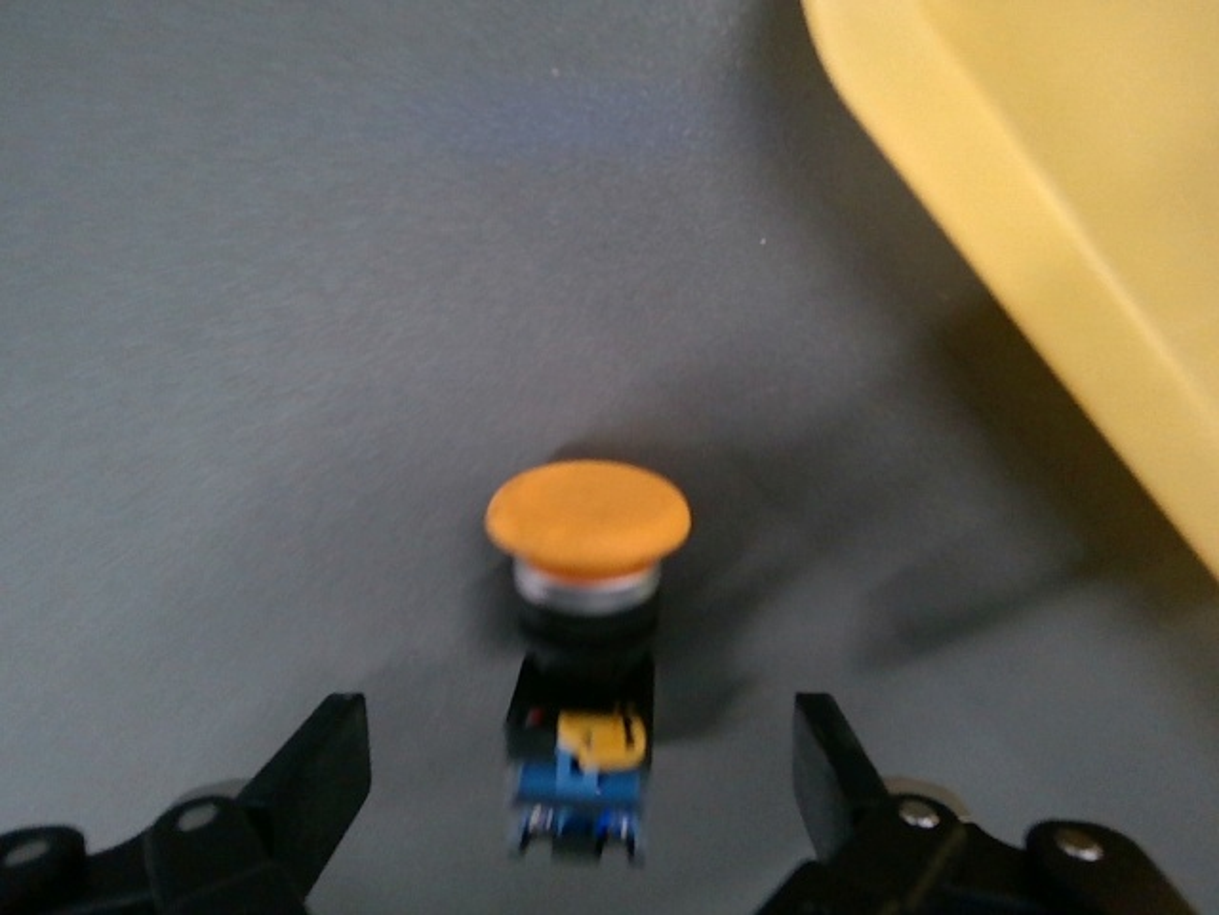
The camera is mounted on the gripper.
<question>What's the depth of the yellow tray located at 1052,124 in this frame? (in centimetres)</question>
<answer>13.2 centimetres</answer>
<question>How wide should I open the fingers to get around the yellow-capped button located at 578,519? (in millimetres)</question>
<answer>39 millimetres</answer>
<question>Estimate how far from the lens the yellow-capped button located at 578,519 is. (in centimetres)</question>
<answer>13.6 centimetres</answer>
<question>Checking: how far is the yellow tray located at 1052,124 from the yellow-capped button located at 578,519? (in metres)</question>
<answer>0.112 metres</answer>
